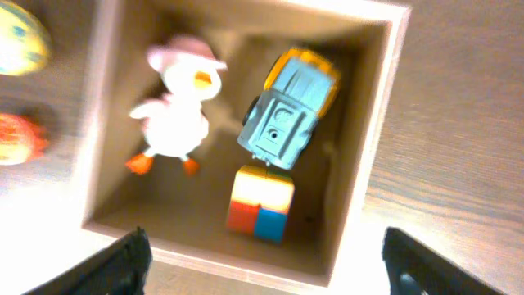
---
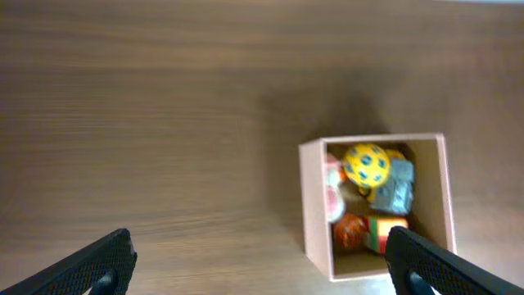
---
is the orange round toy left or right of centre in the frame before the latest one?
Left
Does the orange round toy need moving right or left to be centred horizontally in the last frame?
Left
